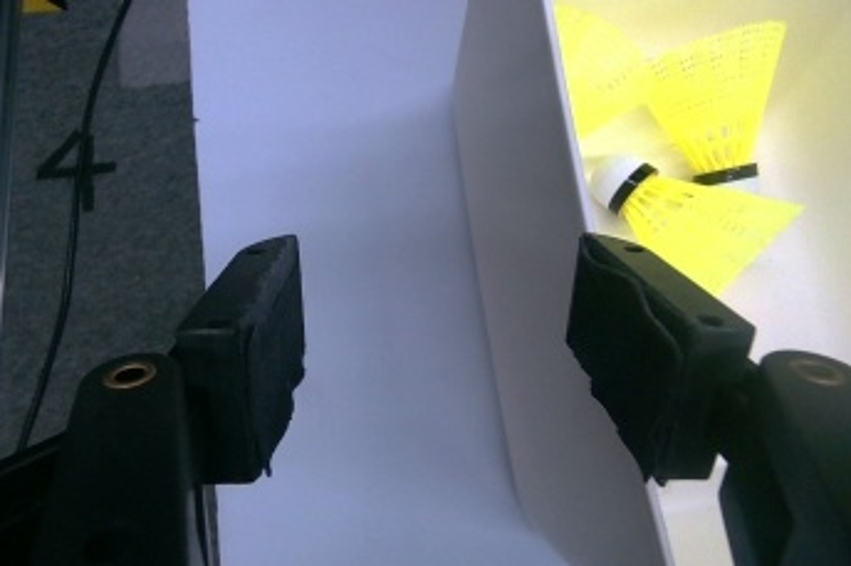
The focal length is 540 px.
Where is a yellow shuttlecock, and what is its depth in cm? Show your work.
Position in the image: (711, 75)
Edges: (695, 171), (721, 33)
Apparent span = √((721 − 695)² + (171 − 33)²) = 140 px
Real span ≈ 6.0 cm
Depth = focal length × real span ÷ apparent span = 540 × 6.0 ÷ 140 = 23.1 cm
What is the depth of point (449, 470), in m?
0.244
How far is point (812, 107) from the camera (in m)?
0.257
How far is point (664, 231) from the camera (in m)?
0.232
